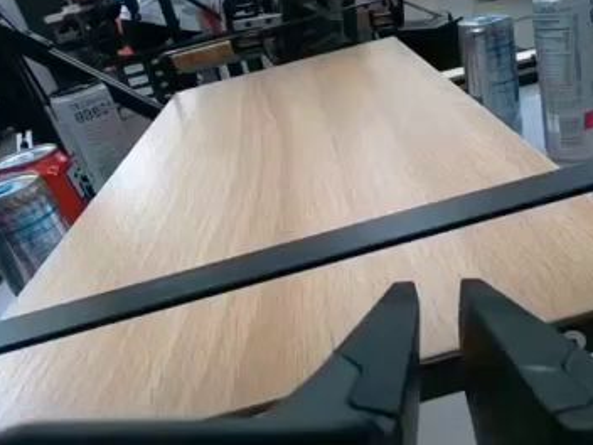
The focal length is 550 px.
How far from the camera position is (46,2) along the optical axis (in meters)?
4.772

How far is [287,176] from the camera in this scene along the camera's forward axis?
0.797 ft

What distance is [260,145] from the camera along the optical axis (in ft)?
0.957

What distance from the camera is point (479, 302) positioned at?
91 mm

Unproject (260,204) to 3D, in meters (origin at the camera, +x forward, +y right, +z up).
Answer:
(0.222, -0.013, 0.007)

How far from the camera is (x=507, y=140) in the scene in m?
0.219

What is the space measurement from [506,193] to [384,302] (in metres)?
0.046

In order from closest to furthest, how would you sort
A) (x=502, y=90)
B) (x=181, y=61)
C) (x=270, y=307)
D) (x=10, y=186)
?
(x=270, y=307)
(x=10, y=186)
(x=502, y=90)
(x=181, y=61)

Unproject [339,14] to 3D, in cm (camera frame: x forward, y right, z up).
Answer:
(51.5, 4.2, 19.7)

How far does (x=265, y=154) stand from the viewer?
0.276m

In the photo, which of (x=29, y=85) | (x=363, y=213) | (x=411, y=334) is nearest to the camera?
(x=411, y=334)

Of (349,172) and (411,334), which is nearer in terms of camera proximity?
(411,334)

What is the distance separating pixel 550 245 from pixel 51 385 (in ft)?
0.456

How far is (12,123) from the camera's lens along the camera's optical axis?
0.751 m

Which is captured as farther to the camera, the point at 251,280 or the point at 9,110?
the point at 9,110

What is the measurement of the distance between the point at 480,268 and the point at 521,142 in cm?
9.5

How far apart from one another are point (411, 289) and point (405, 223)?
0.027 m

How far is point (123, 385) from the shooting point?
144 millimetres

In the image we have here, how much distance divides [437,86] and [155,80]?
2027 mm

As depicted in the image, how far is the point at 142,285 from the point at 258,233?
0.079 meters

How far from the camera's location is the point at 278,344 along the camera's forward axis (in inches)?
5.59

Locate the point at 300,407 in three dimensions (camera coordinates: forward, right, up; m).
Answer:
(0.061, 0.001, -0.020)

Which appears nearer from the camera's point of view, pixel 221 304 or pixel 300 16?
pixel 221 304
